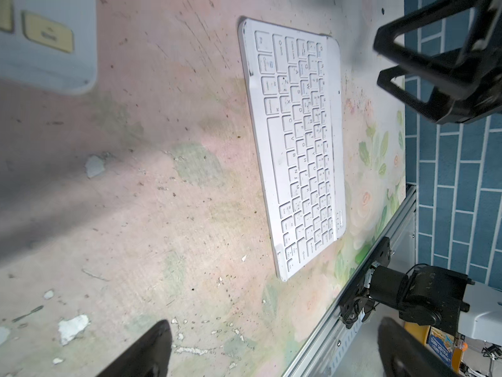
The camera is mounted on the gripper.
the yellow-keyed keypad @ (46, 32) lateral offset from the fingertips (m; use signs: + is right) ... -0.09
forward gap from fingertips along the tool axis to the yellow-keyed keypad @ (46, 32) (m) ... 0.04
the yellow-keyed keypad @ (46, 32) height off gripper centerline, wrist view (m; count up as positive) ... 0.11
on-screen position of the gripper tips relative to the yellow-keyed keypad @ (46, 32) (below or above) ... below
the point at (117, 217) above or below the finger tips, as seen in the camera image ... above
